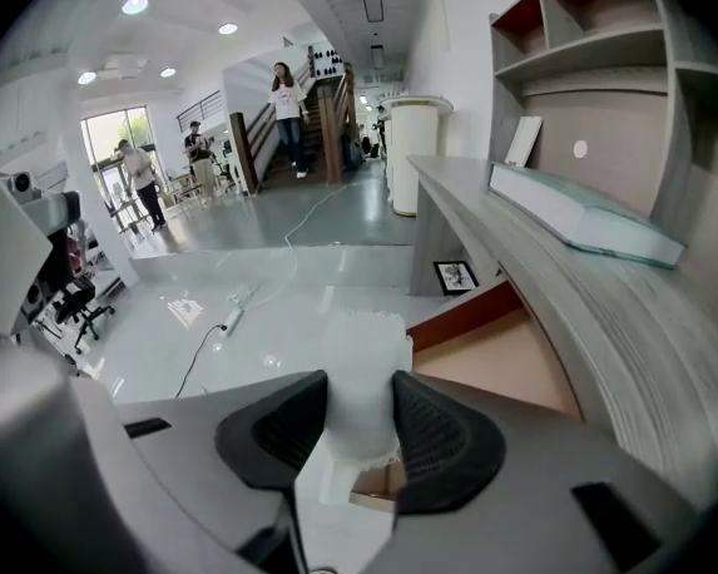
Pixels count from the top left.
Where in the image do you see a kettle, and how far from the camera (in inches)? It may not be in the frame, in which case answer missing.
missing
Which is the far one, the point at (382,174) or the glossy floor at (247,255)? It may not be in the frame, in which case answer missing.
the point at (382,174)
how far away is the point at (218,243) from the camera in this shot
49.6 in
